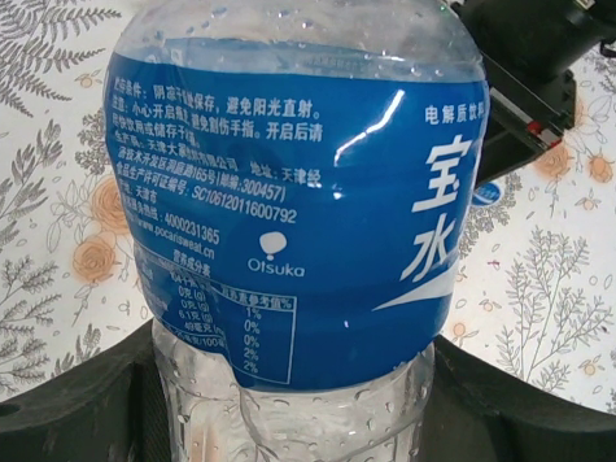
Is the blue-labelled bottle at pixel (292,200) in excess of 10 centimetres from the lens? nope
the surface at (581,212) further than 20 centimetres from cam yep
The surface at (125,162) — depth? 7.5 centimetres
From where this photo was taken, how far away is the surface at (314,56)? 6.2 centimetres
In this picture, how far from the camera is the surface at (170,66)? 6.5 centimetres
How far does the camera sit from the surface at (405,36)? 6.7 centimetres
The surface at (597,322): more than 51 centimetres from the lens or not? nope
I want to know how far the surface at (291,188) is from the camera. 6.3 centimetres
